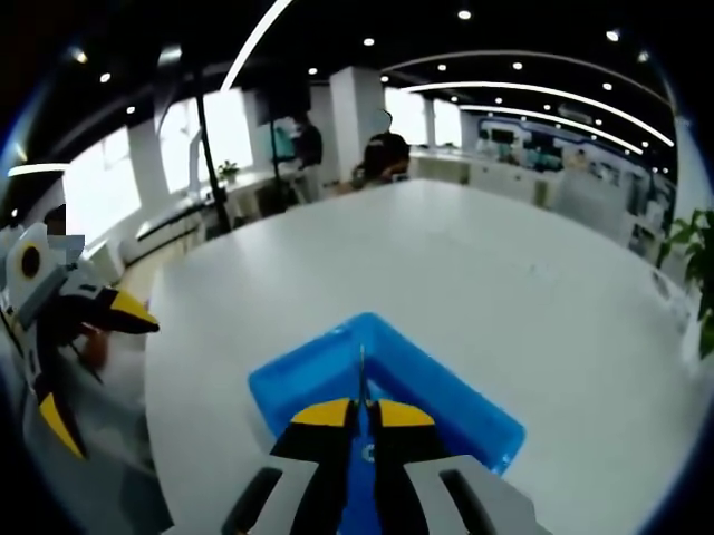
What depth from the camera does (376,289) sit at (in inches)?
13.11

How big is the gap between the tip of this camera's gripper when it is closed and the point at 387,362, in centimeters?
8.6

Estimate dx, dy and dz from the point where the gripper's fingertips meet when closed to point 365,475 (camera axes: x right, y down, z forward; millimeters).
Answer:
(0, 80, 8)

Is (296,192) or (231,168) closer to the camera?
(296,192)

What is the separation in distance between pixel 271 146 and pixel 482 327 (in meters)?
1.855

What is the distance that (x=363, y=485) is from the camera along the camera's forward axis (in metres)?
0.126

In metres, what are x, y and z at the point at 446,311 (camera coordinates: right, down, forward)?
(0.109, 0.034, 0.282)

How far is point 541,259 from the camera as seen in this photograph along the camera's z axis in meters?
0.374

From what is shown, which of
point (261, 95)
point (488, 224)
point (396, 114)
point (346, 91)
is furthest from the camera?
point (396, 114)

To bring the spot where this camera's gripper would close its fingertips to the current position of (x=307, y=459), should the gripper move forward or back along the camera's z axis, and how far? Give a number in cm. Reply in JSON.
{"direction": "back", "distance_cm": 7.1}

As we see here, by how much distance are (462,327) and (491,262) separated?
0.605ft

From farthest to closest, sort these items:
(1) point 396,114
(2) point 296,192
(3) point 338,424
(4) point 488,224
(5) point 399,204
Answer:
1. (1) point 396,114
2. (2) point 296,192
3. (5) point 399,204
4. (4) point 488,224
5. (3) point 338,424

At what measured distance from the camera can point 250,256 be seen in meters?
0.457

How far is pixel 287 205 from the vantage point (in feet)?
6.945

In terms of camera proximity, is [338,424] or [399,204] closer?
[338,424]

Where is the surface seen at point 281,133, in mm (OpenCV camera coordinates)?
(-606, -1170, 1483)

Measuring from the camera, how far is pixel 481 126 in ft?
14.028

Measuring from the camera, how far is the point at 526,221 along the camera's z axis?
0.557 m

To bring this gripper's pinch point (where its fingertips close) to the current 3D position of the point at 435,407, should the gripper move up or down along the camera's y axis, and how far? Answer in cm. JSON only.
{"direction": "down", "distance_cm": 3.8}

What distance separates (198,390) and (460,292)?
356mm

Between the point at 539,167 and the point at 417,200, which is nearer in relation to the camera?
the point at 417,200

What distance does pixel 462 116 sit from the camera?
456.0cm

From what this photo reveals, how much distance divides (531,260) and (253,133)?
412.5 centimetres

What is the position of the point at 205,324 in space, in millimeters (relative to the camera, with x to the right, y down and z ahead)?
(-224, 59, 287)

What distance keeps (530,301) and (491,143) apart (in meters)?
4.882

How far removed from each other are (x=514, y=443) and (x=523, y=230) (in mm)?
568

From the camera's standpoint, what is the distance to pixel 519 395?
0.562 ft
